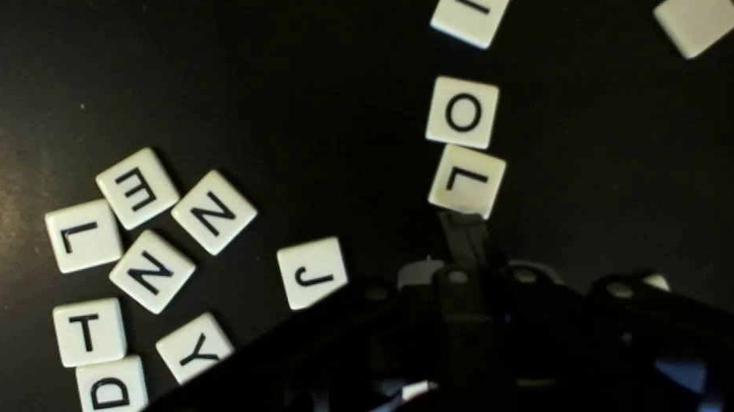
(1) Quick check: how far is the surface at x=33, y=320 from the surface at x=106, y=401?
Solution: approx. 3.3 centimetres
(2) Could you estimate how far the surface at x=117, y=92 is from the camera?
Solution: approx. 16.6 centimetres
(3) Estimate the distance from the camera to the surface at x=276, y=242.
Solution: approx. 17.3 centimetres
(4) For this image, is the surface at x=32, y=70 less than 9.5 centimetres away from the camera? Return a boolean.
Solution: false
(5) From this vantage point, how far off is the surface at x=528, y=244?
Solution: approx. 17.5 centimetres
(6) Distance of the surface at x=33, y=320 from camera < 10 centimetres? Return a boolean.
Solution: false
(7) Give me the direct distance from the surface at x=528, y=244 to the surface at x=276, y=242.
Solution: approx. 7.5 centimetres
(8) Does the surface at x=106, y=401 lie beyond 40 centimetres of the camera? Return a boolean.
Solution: false
